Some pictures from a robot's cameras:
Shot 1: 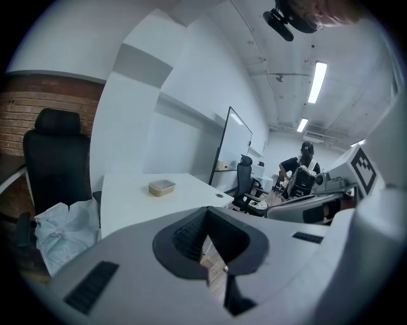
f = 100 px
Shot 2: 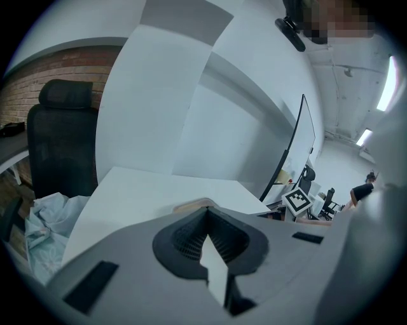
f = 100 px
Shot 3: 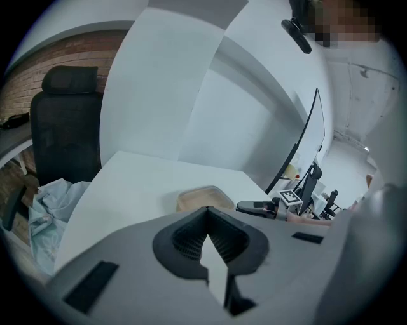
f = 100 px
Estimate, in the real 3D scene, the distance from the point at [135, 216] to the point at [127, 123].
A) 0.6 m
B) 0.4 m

B

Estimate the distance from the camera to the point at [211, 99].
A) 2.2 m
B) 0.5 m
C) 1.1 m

B

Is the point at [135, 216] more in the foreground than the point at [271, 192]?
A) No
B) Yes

B

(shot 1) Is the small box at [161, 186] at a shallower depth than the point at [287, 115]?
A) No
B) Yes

B

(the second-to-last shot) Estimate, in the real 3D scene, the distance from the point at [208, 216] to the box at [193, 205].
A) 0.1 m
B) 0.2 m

B

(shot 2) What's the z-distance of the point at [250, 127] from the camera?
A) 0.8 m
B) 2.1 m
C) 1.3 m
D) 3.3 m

A

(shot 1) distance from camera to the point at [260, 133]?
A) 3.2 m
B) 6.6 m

A

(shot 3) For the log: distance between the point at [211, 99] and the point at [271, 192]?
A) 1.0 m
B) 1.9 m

B

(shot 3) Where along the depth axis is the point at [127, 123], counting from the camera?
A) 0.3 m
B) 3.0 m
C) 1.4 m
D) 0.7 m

A

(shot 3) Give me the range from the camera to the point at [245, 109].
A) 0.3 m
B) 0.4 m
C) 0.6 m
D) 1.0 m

C

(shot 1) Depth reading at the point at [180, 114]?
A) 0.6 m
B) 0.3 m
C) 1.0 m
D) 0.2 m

C

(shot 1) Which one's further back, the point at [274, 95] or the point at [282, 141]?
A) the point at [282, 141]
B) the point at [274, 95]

A

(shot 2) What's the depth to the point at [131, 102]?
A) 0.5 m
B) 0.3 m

B

